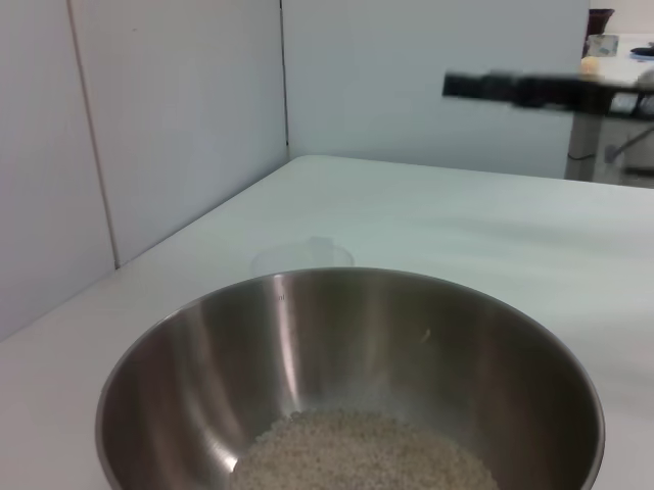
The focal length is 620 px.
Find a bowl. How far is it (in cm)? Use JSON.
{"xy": [347, 327], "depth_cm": 39.6}
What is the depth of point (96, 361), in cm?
45.7
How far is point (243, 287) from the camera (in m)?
0.38
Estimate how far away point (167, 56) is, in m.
0.62
